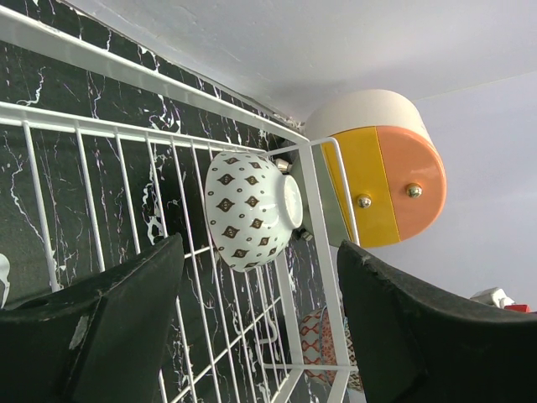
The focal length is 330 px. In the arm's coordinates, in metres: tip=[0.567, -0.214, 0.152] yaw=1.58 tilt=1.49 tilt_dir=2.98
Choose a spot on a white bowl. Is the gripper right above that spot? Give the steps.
White bowl: pixel (252, 201)
Where the gripper would land: (62, 277)
Gap right in the image ≈ 0.081 m
Gap up in the image ≈ 0.075 m
Image right, in the arm's axes = (cos(yaw), sin(yaw)) = (cos(1.58), sin(1.58)) = (-0.009, 1.000)
Image up, in the arm's axes = (-sin(yaw), cos(yaw)) = (-1.000, -0.009)
Move = gap right × image right + gap up × image up = 0.081 × (-0.009, 1.000) + 0.075 × (-1.000, -0.009) = (-0.076, 0.080) m
Goal = tip + move = (0.567, -0.214) + (-0.076, 0.080) = (0.491, -0.134) m
Distance to move = √((-0.076)² + 0.080²) = 0.110 m
Lined up (within 0.02 m)? 0.110 ≥ 0.02, so no
